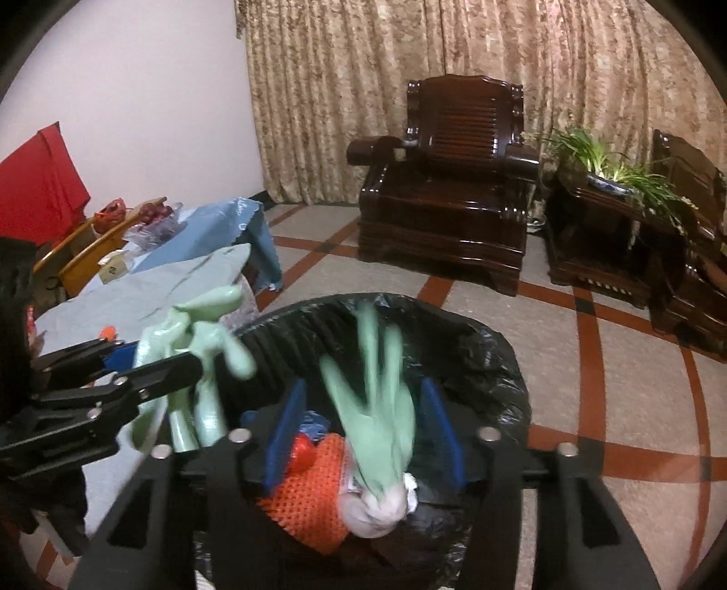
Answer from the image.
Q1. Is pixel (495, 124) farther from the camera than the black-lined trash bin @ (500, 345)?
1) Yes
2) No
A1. 1

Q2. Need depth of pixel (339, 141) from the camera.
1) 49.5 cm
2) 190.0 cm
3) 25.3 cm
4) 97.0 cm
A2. 2

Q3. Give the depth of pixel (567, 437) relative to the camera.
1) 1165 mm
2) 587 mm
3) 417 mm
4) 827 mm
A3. 2

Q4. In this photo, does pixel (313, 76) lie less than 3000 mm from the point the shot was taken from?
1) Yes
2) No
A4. 1

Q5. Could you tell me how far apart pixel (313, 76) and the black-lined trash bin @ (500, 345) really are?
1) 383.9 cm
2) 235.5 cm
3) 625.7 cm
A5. 2

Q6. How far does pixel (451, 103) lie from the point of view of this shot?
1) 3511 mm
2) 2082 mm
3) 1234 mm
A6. 3

